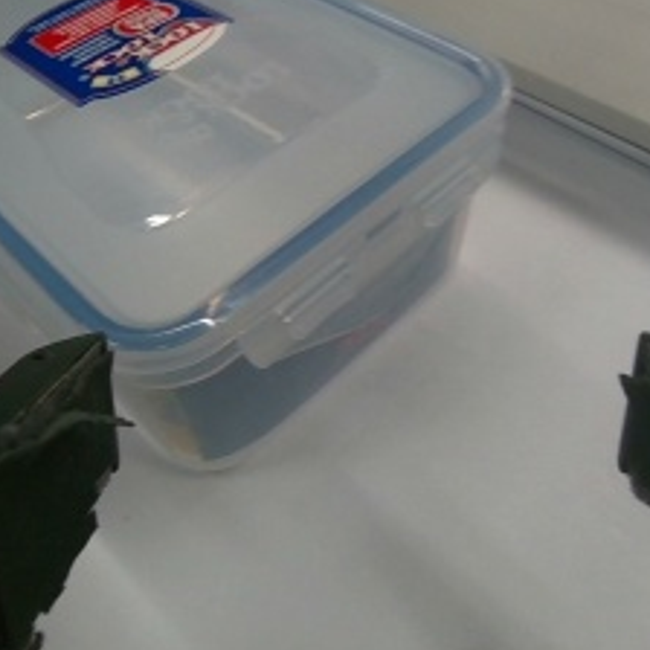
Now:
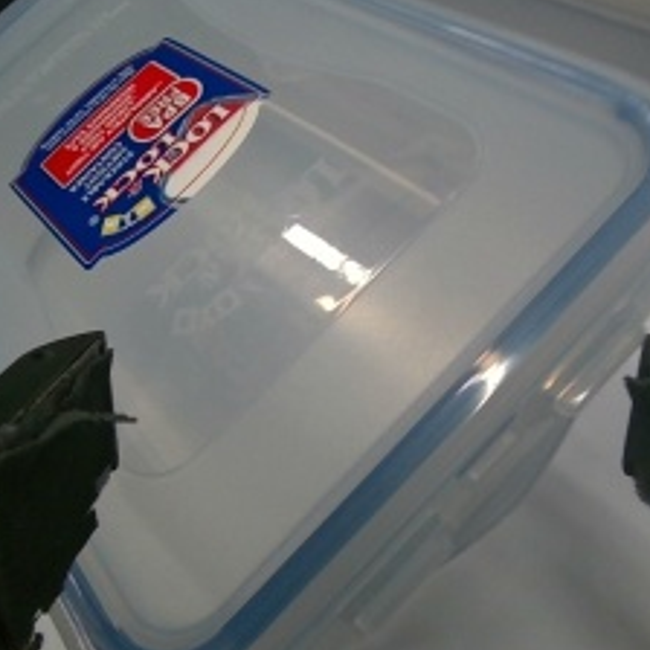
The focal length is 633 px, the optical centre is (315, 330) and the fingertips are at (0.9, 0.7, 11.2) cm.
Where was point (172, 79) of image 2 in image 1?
[151, 3]
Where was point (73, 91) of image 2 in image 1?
out of view
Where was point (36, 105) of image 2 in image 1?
[19, 3]
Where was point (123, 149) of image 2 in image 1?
[108, 38]
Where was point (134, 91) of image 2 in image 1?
[118, 5]
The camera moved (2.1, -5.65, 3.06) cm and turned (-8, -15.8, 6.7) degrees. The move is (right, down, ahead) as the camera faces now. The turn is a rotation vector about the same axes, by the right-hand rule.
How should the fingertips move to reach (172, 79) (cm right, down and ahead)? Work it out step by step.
Match in image 1: (151, 3)
Lens distortion: small
With the camera's turn undone = (151, 3) rotated by (8, 15.8, -6.7) degrees = (279, -89)
Parallax in y = -89 - 79 = -168 px
Pixels from centre = -89 - 330 = -419 px
Depth = (focal length × move down - pixels from centre × move ahead) / parallax = (633 × (-5.65) - (-419) × 3.06) / (-168) = (-3576.45 - (-1282.14)) / (-168) = -2294.31 / (-168) = 13.7 cm
Right of the camera = (x - centre x) × depth / focal length = (172 - 315) × 13.7 / 633 = -3.1 cm
Down from the camera = (y - centre y) × depth / focal length = (79 - 330) × 13.7 / 633 = -5.4 cm
From the fingertips = (right, down, depth) - fingertips = (-3.1, -5.4, 13.7) - (0.9, 0.7, 11.2) = (-4.0, -6.1, 2.5) cm
Between the fingers? no
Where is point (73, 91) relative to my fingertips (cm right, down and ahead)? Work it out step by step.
Match in image 1: out of view, so can't triangulate
Depth ≈ 14.8 cm
Right of the camera = (x - centre x) × depth / focal length = (73 - 315) × 14.8 / 633 = -5.7 cm
Down from the camera = (y - centre y) × depth / focal length = (91 - 330) × 14.8 / 633 = -5.6 cm
From the fingertips = (right, down, depth) - fingertips = (-5.7, -5.6, 14.8) - (0.9, 0.7, 11.2) = (-6.6, -6.3, 3.6) cm
Between the fingers? no
